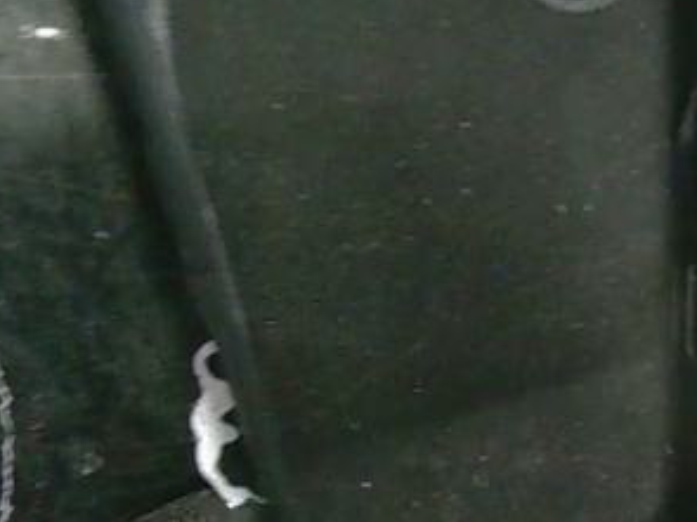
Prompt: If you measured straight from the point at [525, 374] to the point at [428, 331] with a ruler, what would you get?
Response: Best guess: 2 centimeters.

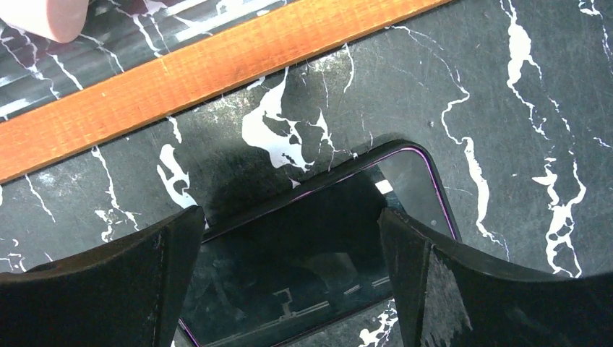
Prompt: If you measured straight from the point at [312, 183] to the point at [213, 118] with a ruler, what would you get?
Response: Best guess: 6 centimeters.

